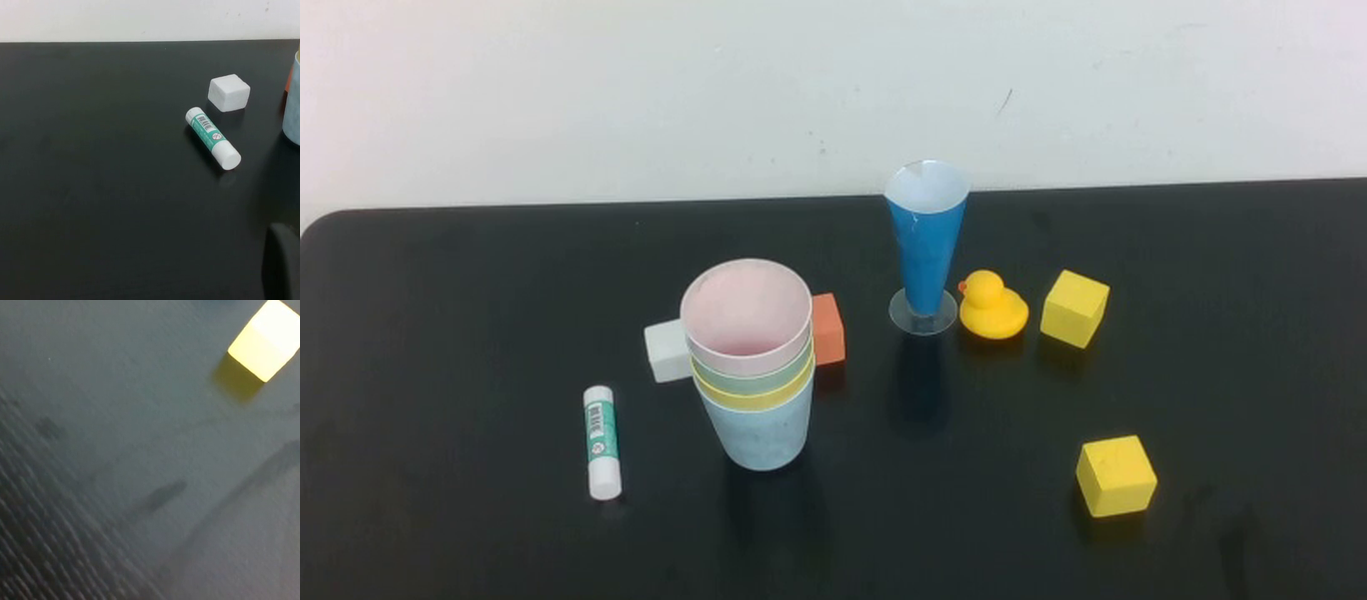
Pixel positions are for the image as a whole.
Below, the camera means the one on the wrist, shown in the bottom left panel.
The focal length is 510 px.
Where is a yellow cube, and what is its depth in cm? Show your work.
Location: (269, 336)
Edges: (246, 369), (292, 311)
Apparent size = √((292 − 246)² + (369 − 311)²) = 74 px
Actual size ≈ 5.1 cm
Distance = focal length × actual size / apparent size = 510 × 5.1 / 74 = 35.1 cm
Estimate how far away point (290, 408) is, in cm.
37.8
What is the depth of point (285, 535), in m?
0.325
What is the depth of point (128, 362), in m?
0.345
